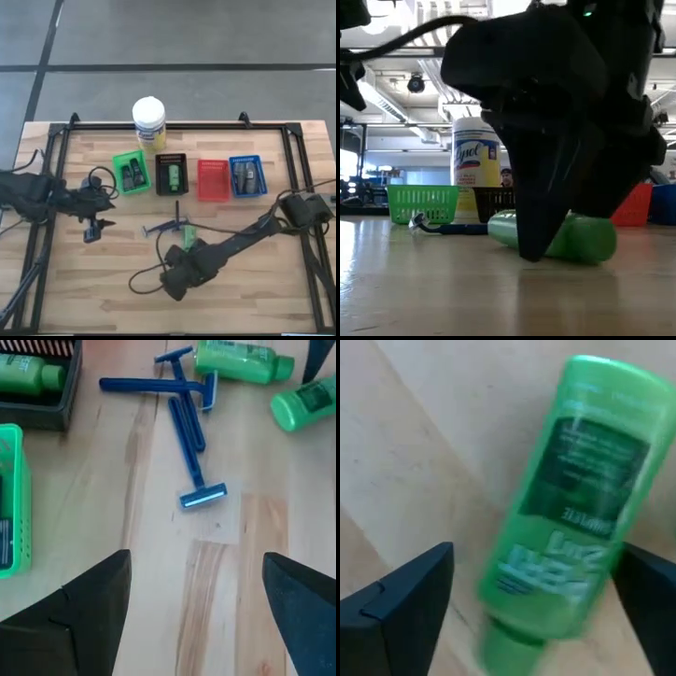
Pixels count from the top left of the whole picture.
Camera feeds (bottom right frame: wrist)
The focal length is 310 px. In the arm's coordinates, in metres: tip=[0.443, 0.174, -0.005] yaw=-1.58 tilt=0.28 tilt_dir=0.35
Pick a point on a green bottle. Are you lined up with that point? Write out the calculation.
Green bottle: pixel (583, 499)
Spot straight below the gripper: (541, 560)
Error right in the image ~ 0.010 m
Error up in the image ~ 0.024 m
Image right, in the arm's axes = (cos(yaw), sin(yaw)) = (cos(-1.58), sin(-1.58)) = (-0.009, -1.000)
Image up, in the arm's axes = (-sin(yaw), cos(yaw)) = (1.000, -0.009)
Move = error right * image right + error up * image up = 0.010 * (-0.009, -1.000) + 0.024 * (1.000, -0.009) = (0.024, -0.010) m
Target = tip + move = (0.443, 0.174) + (0.024, -0.010) = (0.467, 0.164) m
Distance to move = sqrt(0.024**2 + (-0.010)**2) = 0.026 m
Lined up (within 0.02 m)? 0.026 >= 0.02, so no
